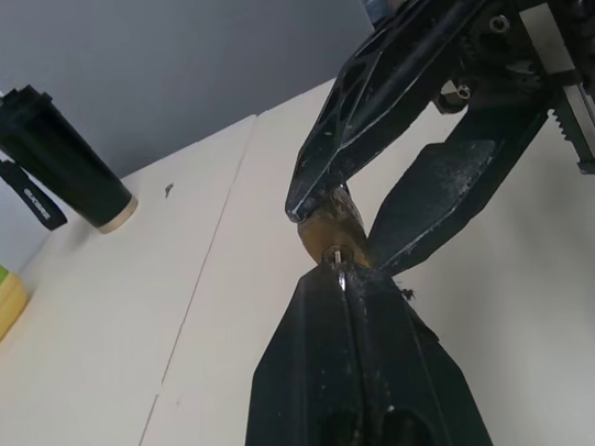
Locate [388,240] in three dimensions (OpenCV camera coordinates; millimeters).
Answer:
(23, 5, 111)

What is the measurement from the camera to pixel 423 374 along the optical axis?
0.201 ft

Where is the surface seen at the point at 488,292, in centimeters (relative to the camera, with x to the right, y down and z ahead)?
(9.6, 3.5, 21.3)

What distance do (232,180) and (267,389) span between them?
0.425 metres

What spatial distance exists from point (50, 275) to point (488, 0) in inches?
24.09

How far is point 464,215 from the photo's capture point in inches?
4.33

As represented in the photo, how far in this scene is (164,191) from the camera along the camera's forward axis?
56.5 cm

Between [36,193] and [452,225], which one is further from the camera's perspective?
[36,193]

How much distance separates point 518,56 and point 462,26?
0.021 m

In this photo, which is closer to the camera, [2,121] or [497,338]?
[497,338]

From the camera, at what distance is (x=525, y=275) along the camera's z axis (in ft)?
0.688

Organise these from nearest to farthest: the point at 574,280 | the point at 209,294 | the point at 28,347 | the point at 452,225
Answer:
the point at 452,225
the point at 574,280
the point at 209,294
the point at 28,347

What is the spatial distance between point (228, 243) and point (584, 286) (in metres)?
0.272

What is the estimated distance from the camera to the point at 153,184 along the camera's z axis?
610 millimetres

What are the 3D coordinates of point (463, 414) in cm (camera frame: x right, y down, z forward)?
(2.3, 2.7, 5.8)

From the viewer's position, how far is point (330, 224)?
0.104 meters

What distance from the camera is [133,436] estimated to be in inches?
10.83

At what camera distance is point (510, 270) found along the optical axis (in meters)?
0.216

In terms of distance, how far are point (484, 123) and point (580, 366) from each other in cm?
11.4

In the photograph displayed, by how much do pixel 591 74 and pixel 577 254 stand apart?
0.123m

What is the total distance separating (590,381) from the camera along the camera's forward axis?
0.163 m

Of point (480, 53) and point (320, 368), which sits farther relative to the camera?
point (480, 53)

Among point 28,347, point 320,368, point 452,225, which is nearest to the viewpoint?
point 320,368
